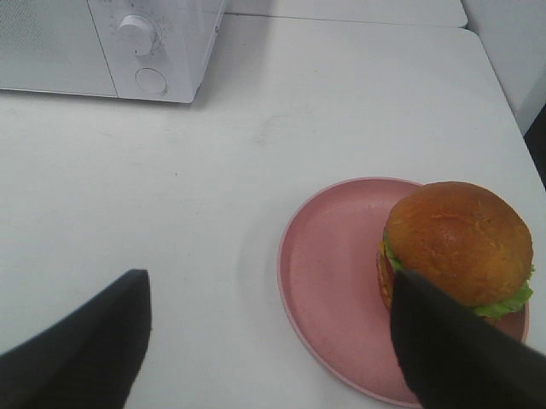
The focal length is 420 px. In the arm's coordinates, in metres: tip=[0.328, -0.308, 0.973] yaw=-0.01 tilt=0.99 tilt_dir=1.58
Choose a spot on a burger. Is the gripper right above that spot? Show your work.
Burger: pixel (458, 241)
Spot straight below the gripper: below the picture
Gap right in the picture ≈ 0.128 m
Gap up in the picture ≈ 0.098 m
Picture right, in the arm's axes = (cos(yaw), sin(yaw)) = (cos(-0.01), sin(-0.01)) = (1.000, -0.010)
Picture up, in the arm's axes = (-sin(yaw), cos(yaw)) = (0.010, 1.000)
Move = gap right × picture right + gap up × picture up = 0.128 × (1.000, -0.010) + 0.098 × (0.010, 1.000) = (0.129, 0.097) m
Target = tip + move = (0.328, -0.308) + (0.129, 0.097) = (0.457, -0.211) m
Length of the move = √(0.129² + 0.097²) = 0.161 m
Lined up (within 0.02 m)? 0.161 ≥ 0.02, so no
